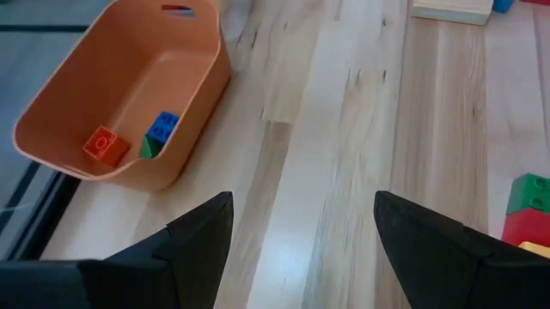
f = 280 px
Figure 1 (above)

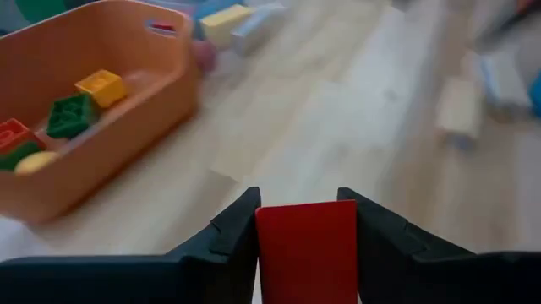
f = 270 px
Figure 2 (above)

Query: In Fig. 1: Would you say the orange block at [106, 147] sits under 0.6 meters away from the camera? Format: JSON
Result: {"estimate": true}
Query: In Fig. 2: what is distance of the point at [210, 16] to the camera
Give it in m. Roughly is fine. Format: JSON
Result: {"estimate_m": 0.33}
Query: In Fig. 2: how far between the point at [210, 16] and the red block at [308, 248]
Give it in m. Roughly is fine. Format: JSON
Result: {"estimate_m": 0.33}
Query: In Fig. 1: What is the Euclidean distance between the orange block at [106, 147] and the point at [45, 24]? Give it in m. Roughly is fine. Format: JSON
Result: {"estimate_m": 2.39}
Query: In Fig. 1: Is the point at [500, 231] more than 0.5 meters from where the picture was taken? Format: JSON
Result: {"estimate": false}
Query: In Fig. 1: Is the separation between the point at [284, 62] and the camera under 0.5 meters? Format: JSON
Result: {"estimate": true}
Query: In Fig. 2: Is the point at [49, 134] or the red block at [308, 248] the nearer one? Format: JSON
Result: {"estimate": "red block at [308, 248]"}
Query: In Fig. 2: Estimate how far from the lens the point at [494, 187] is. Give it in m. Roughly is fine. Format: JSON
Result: {"estimate_m": 0.19}
